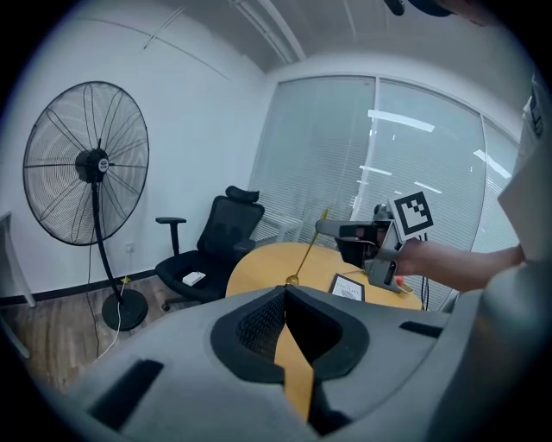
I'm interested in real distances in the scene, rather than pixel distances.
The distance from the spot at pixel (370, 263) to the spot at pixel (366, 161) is 97cm.
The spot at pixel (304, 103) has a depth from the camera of 101cm.
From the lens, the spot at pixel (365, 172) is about 84cm away.
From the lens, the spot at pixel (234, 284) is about 39cm away.
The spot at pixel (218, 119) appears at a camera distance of 99cm.
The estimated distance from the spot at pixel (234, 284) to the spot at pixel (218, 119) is 138cm.
